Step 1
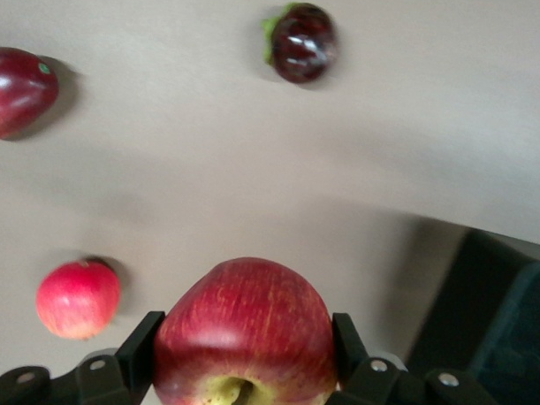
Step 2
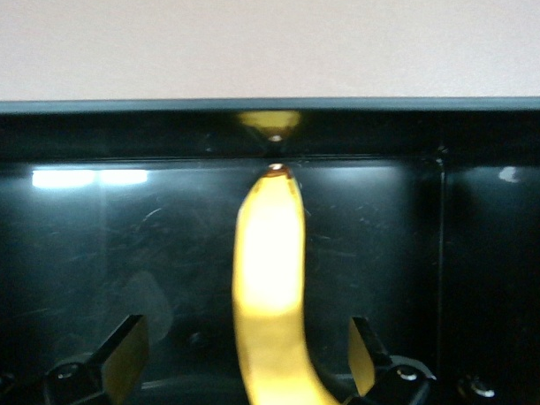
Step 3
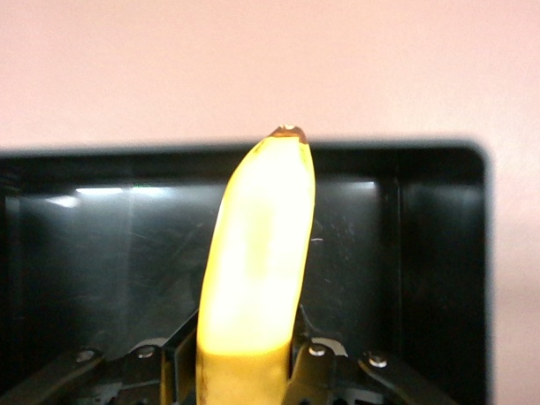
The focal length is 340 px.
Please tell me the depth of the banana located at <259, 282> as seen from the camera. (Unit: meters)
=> Approximately 0.120 metres.
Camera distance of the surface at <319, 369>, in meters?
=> Approximately 0.104 metres.
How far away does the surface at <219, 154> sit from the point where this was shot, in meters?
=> Approximately 0.209 metres.
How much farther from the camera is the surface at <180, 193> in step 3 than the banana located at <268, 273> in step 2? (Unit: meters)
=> 0.085 metres.
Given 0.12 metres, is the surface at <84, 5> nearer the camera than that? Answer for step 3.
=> No.
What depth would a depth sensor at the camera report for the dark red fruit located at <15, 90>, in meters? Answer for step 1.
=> Approximately 0.289 metres.
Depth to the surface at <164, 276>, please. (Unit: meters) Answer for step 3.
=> Approximately 0.255 metres.
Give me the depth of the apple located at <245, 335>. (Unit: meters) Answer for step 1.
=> Approximately 0.108 metres.
